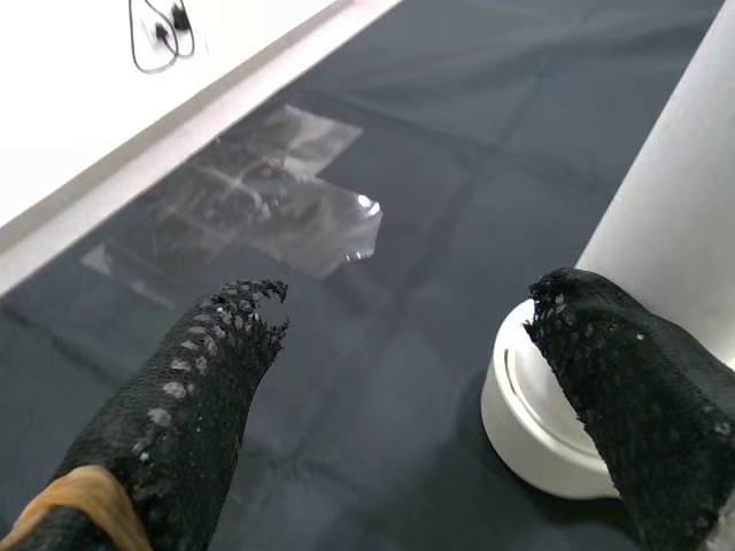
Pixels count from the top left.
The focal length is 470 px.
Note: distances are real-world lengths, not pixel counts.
Find the distance between the point at (x=427, y=54) and the point at (x=105, y=242). Tell me briefly. Roughly 313 mm in a straight line.
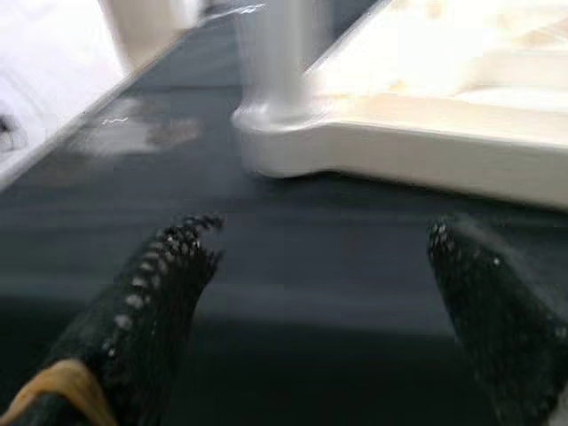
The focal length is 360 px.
Find the distance between the point at (x=177, y=106) and the point at (x=469, y=303). Tell me briefly. Roughly 374 mm in a straight line.
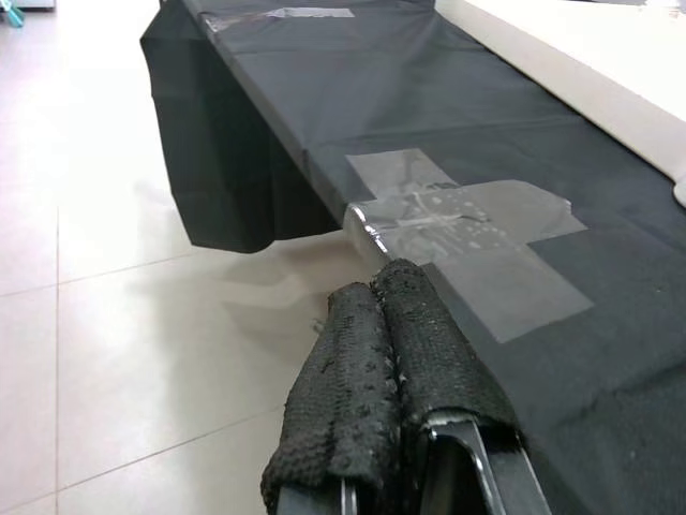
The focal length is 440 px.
Find the distance between the point at (x=470, y=349) and the point at (x=606, y=483). Tell me briefly. Roughly 116 mm in a straight line.
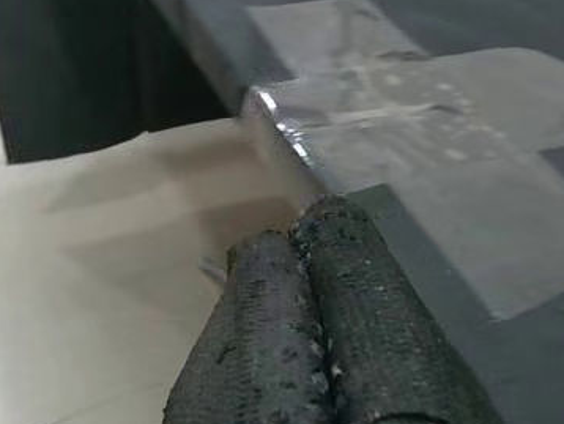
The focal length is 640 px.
Find the distance between the point at (x=533, y=226) and the point at (x=509, y=172). Tell me briefly. Roughly 26 mm in a straight line.
